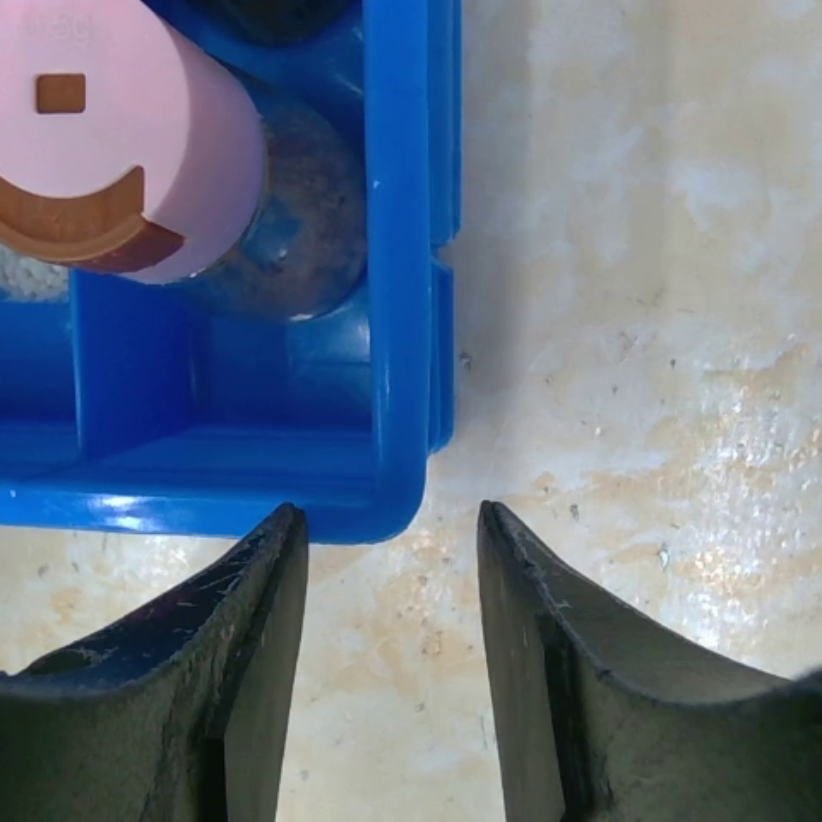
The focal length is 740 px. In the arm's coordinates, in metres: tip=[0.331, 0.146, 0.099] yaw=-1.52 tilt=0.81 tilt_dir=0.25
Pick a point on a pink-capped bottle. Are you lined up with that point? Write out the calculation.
Pink-capped bottle: at (137, 166)
Where the gripper would land if lowered straight down: (393, 518)
Error right in the image ≈ -0.037 m
Error up in the image ≈ 0.063 m
Image right, in the arm's axes = (cos(yaw), sin(yaw)) = (cos(-1.52), sin(-1.52)) = (0.051, -0.999)
Image up, in the arm's axes = (-sin(yaw), cos(yaw)) = (0.999, 0.051)
Move = error right × image right + error up × image up = -0.037 × (0.051, -0.999) + 0.063 × (0.999, 0.051) = (0.061, 0.040) m
Target = tip + move = (0.331, 0.146) + (0.061, 0.040) = (0.392, 0.186) m
Length of the move = √(0.061² + 0.040²) = 0.073 m
Lined up (within 0.02 m)? 0.073 ≥ 0.02, so no
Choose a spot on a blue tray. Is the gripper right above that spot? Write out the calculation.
Blue tray: at (112, 411)
Where the gripper would land if lowered straight down: (393, 518)
Error right in the image ≈ -0.083 m
Error up in the image ≈ 0.017 m
Image right, in the arm's axes = (cos(yaw), sin(yaw)) = (cos(-1.52), sin(-1.52)) = (0.051, -0.999)
Image up, in the arm's axes = (-sin(yaw), cos(yaw)) = (0.999, 0.051)
Move = error right × image right + error up × image up = -0.083 × (0.051, -0.999) + 0.017 × (0.999, 0.051) = (0.013, 0.084) m
Target = tip + move = (0.331, 0.146) + (0.013, 0.084) = (0.344, 0.230) m
Length of the move = √(0.013² + 0.084²) = 0.085 m
Lined up (within 0.02 m)? 0.085 ≥ 0.02, so no
